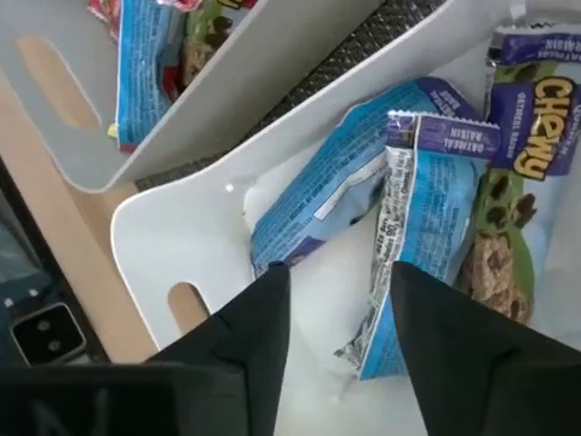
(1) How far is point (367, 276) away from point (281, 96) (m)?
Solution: About 0.10 metres.
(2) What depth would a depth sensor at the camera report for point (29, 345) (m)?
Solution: About 0.31 metres.
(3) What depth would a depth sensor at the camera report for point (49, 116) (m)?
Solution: About 0.18 metres.
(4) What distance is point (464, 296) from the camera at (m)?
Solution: About 0.08 metres.
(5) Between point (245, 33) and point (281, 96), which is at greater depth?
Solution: Point (281, 96).
